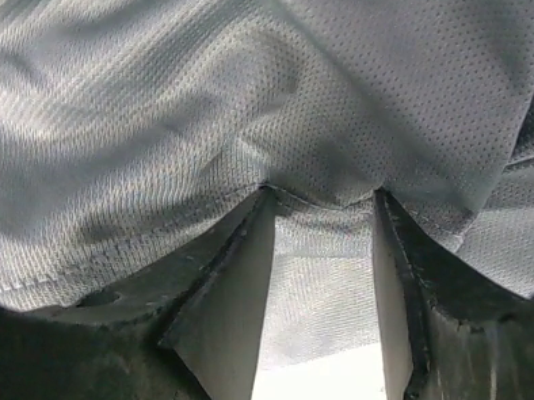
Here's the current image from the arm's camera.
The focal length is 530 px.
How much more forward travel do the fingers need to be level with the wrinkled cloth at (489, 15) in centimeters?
1.3cm
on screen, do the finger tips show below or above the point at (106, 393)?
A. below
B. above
B.
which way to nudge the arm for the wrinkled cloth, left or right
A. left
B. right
B.
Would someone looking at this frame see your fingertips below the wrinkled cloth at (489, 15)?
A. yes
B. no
A.
